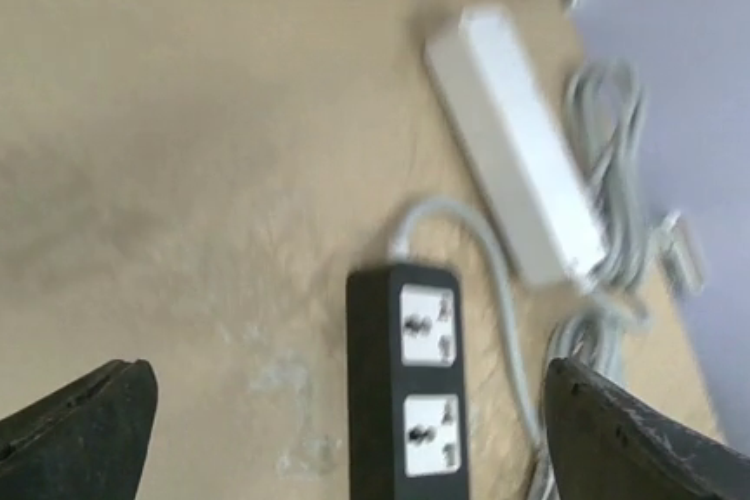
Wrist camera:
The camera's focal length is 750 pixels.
**Is the black power strip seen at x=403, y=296 positioned to the left or right of the gripper in this frame?**
right

**depth from camera for the black power strip**
0.346 m

